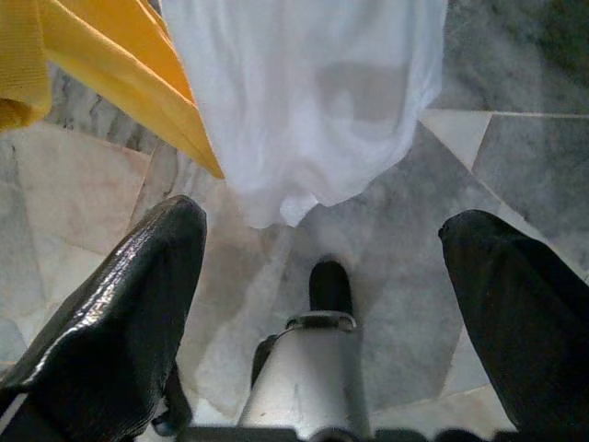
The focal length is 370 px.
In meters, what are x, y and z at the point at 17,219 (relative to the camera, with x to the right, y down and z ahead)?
(-0.553, 0.003, 0.734)

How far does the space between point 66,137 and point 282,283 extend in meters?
0.513

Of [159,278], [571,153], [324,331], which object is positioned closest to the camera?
[159,278]

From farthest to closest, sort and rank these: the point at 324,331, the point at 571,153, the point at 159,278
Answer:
1. the point at 571,153
2. the point at 324,331
3. the point at 159,278

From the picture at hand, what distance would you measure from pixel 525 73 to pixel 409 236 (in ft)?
1.077

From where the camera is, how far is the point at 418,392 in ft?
2.000

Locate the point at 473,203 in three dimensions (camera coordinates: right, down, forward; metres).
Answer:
(0.291, -0.023, 0.608)

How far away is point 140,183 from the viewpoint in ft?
2.282

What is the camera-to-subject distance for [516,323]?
0.070 metres

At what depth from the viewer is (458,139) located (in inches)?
24.30

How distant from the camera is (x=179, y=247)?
78 mm

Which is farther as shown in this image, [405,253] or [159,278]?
[405,253]

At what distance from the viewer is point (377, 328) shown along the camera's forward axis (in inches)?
24.51

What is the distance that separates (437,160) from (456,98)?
0.109 metres

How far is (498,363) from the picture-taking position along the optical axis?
0.078 meters

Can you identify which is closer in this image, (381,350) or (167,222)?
(167,222)

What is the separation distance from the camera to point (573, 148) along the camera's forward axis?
1.945 feet

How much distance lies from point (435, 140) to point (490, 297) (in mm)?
595

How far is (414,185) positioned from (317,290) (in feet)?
0.780

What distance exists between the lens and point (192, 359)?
66.0 centimetres

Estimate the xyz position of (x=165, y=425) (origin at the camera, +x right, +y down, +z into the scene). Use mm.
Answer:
(-209, 331, 590)

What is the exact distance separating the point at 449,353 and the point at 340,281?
214 millimetres

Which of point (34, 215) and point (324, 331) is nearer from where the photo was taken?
point (324, 331)
